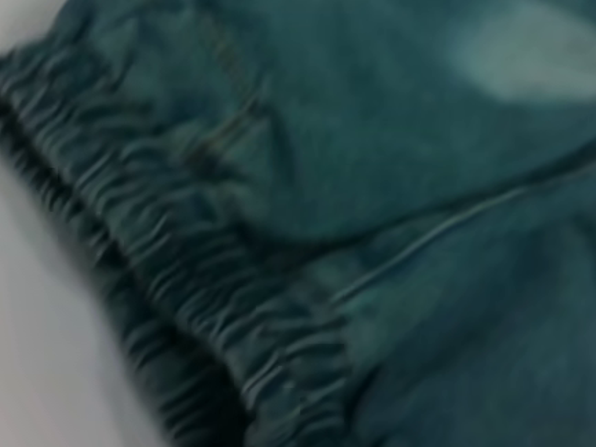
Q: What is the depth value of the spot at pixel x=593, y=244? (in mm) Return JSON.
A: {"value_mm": 373}
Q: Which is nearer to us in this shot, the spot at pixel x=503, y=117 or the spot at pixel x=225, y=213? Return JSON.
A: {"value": "spot at pixel x=225, y=213"}
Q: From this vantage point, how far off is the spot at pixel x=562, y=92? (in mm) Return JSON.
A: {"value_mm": 416}
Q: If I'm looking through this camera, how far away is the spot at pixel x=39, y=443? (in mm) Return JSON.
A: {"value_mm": 227}
